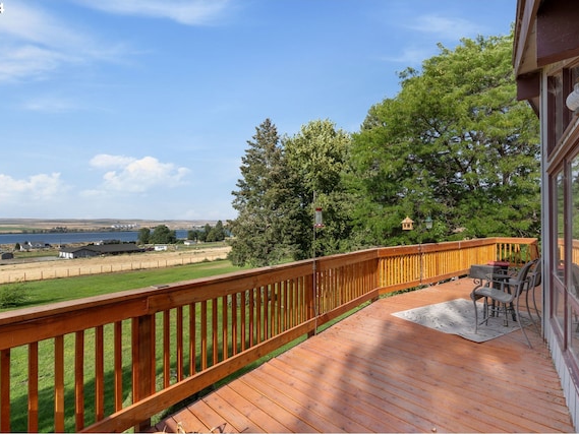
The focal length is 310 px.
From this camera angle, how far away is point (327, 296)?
13.4ft

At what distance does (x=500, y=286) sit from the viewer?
513cm

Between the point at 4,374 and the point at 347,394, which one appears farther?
the point at 347,394

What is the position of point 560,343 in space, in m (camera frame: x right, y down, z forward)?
(2.34, 1.09, 2.70)

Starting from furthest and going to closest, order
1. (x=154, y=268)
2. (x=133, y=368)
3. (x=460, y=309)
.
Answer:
(x=154, y=268) > (x=460, y=309) > (x=133, y=368)

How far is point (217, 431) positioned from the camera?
2031 millimetres

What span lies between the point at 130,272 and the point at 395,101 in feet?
104

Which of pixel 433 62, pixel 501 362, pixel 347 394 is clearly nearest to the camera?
pixel 347 394

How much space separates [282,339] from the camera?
3.34 meters

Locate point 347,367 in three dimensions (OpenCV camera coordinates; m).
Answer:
(0.56, 1.45, 2.96)

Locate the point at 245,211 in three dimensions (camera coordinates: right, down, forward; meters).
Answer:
(-2.66, -0.32, 18.48)

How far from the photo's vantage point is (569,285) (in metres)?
2.45

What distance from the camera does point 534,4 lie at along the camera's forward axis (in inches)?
47.5

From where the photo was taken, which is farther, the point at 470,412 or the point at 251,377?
the point at 251,377

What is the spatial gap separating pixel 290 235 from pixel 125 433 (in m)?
15.4

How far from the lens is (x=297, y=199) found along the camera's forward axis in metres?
18.2

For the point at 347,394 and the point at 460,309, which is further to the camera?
the point at 460,309

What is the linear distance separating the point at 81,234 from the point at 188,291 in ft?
297

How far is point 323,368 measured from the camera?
116 inches

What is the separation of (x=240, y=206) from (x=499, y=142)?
13174 mm

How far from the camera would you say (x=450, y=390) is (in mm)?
2542

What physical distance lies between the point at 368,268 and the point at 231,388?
127 inches

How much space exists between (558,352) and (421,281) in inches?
148
